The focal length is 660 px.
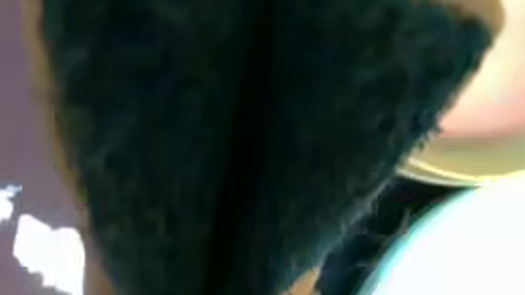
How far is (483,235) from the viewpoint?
31.7 centimetres

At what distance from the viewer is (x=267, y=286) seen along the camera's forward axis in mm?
83

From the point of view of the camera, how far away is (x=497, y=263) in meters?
0.326

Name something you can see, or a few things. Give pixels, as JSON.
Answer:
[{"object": "folded green-and-yellow sponge", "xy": [243, 122]}]

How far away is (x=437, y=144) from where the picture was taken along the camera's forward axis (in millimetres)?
290

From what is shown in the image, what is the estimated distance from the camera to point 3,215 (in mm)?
250

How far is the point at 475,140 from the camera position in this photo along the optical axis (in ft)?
0.976

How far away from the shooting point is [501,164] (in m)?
0.299

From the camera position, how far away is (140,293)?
8.0cm
